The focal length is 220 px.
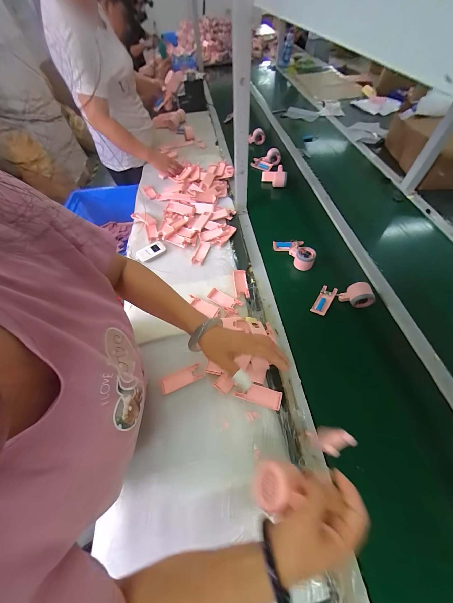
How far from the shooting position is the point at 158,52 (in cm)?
135.0

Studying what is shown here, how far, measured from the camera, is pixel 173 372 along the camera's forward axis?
528mm

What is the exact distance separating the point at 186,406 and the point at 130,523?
20.6 centimetres

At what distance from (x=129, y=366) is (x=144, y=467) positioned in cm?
26.4

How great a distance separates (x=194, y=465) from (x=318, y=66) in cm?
251.6

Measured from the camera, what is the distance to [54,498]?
0.183 m

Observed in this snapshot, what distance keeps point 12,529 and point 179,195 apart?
937 mm

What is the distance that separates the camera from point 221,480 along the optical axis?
421 millimetres

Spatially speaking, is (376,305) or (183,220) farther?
(183,220)

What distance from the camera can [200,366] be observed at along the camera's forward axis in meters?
0.531

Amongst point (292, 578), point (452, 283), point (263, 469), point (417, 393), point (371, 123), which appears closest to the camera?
point (292, 578)

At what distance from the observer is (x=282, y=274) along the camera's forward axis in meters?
0.746

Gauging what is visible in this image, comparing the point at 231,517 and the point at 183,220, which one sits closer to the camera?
the point at 231,517

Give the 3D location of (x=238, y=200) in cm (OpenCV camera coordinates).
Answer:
(4.4, -40.1, 85.7)

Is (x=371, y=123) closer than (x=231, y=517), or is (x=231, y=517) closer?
(x=231, y=517)

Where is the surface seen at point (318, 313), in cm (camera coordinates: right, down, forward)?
(25.3, 3.3, 59.8)

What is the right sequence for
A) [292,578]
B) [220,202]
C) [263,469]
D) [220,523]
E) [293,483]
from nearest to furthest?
[292,578] → [293,483] → [263,469] → [220,523] → [220,202]

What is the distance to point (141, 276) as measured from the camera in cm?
39.0

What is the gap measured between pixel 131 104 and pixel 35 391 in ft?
4.490

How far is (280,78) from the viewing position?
63.24 inches

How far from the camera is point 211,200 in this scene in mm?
865

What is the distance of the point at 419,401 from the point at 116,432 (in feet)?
2.442

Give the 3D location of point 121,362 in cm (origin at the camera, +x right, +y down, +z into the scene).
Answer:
(-14.7, 8.6, 30.2)
